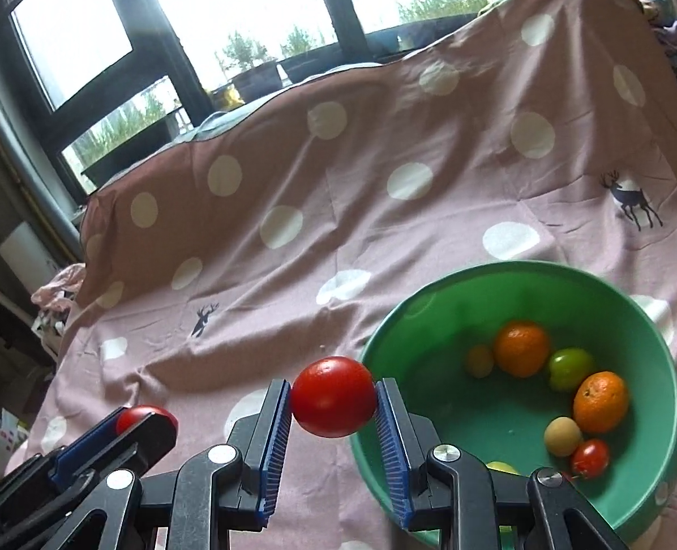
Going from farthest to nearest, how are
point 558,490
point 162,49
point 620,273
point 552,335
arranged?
1. point 162,49
2. point 620,273
3. point 552,335
4. point 558,490

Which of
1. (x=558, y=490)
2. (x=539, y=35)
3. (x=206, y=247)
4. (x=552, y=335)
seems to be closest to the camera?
(x=558, y=490)

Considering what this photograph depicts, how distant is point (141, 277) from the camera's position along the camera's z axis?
1.980ft

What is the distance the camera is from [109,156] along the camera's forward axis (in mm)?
1151

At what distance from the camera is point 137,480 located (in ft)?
0.204

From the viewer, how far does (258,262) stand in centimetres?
49.7

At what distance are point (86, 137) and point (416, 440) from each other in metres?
1.571

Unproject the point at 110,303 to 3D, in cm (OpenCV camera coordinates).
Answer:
(-45.4, 4.9, 58.6)

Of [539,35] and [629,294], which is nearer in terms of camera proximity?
[629,294]

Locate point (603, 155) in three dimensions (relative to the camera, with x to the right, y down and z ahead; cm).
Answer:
(36.2, -17.1, 35.7)

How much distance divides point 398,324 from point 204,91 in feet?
3.870

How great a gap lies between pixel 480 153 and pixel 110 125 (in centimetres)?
134.3

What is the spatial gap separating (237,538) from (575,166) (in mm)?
567

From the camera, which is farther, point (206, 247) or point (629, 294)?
point (206, 247)

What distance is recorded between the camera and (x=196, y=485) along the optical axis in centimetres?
6.2

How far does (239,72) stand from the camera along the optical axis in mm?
1112

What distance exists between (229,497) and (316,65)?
1317 mm

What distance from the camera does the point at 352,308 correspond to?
0.329 metres

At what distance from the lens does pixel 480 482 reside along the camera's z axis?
0.212 feet

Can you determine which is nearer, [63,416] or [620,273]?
[620,273]

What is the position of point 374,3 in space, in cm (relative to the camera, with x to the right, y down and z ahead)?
(12.7, -95.4, 94.7)

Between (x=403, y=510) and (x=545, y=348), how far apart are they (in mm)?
207

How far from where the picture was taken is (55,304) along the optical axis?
62.1cm
